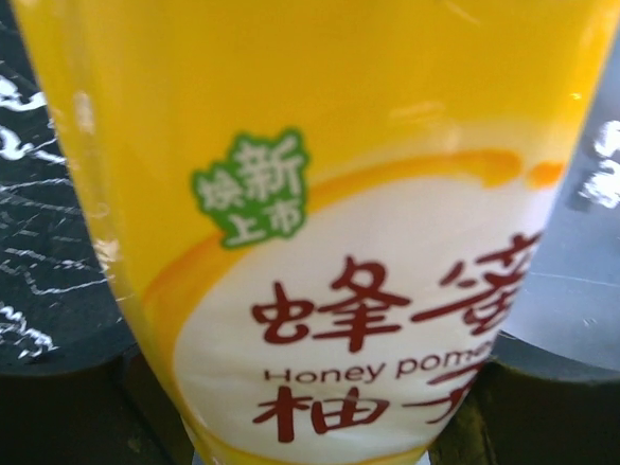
### For the log: distance between the spot at (480, 323) and the spot at (330, 16) (centimeters)?
4.8 centimetres

### From the camera, how far is the spot at (330, 16) (centimeters)?
4.4 centimetres

### Has the spot at (480, 323) got more than 11 centimetres of space between it and the camera? True or false?
false

### Depth estimate for the spot at (183, 352), please. Give it in centimeters.
6.6 centimetres

### Need depth of the spot at (547, 17) from the camera. Give it in centimeters.
4.5 centimetres

### Depth-wise, which is further back, the spot at (279, 364) or the spot at (37, 345)?
the spot at (37, 345)

